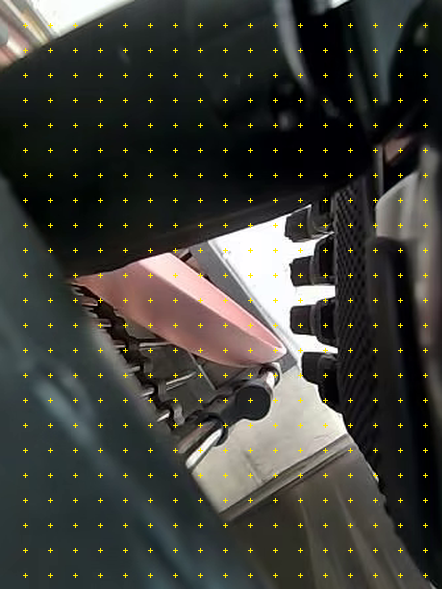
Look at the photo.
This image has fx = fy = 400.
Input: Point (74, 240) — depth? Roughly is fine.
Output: Point (74, 240) lies at roughly 7 cm from the camera.
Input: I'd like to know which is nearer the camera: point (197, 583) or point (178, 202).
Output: Point (197, 583) and point (178, 202) differ in depth, and the closer of them is point (178, 202).
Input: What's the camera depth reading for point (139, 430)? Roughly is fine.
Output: From the viewpoint of this photo, point (139, 430) is 6 cm away.
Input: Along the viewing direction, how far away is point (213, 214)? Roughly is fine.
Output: The depth of point (213, 214) is 6 cm.
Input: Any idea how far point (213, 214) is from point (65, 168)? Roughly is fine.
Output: Measured point to point, point (213, 214) and point (65, 168) are 2 cm apart.
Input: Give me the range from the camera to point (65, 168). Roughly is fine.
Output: Point (65, 168) lies at roughly 6 cm from the camera.
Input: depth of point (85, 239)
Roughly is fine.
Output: Point (85, 239) is at a depth of 7 cm.
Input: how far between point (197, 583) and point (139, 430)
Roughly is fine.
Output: From point (197, 583) to point (139, 430) it is 5 cm.
